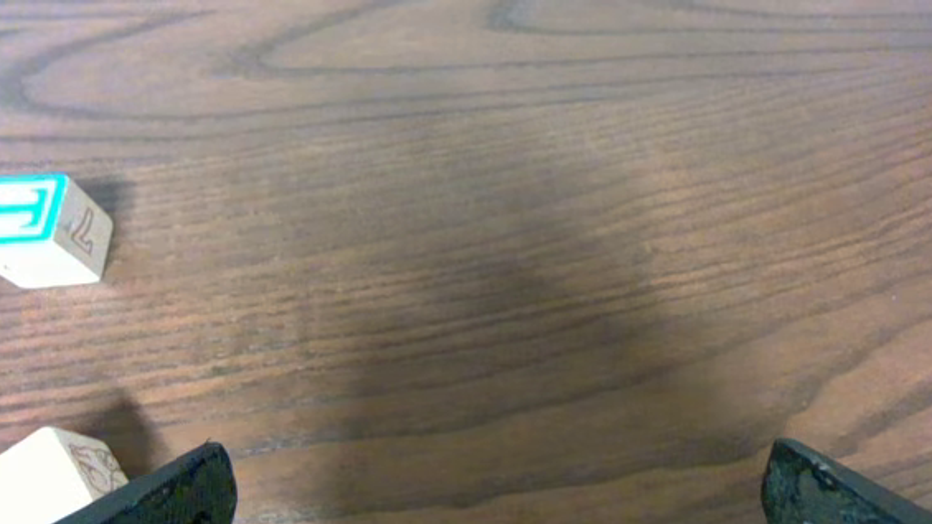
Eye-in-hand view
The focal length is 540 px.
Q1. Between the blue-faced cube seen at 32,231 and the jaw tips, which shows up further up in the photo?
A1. the blue-faced cube seen at 32,231

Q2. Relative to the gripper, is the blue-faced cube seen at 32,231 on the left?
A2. yes

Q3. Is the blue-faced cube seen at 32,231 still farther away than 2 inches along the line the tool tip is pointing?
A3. yes

